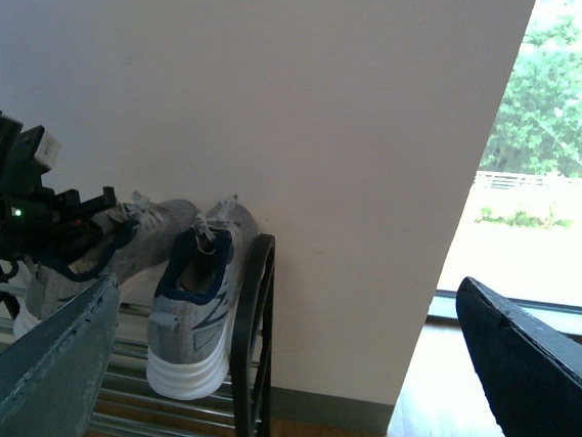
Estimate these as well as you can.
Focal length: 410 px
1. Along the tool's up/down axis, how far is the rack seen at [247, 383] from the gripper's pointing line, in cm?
Down by 32.5 cm.
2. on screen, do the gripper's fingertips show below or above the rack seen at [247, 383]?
Above.
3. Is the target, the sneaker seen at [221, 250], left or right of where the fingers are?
Left.
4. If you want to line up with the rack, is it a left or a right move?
Left.
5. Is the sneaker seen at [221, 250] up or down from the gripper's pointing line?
Down.
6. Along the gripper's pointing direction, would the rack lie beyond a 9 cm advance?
Yes.
